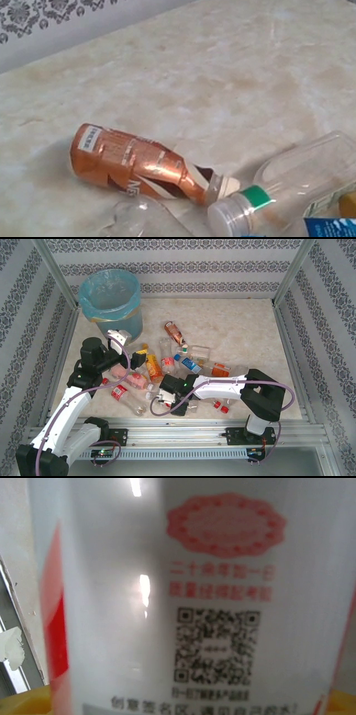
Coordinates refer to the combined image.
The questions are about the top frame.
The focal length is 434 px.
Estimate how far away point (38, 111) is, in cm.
52.9
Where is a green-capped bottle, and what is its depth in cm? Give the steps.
Position in the image: (292, 181)
Endpoints: (267, 160), (304, 211)
Span in the image = sqrt((304 - 267)^2 + (211 - 160)^2) = 63 px
Actual span: about 5.9 cm
Depth = focal length * actual span / span in the image = 434 * 5.9 / 63 = 40.6 cm
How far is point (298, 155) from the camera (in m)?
0.41
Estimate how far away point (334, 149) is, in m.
0.41
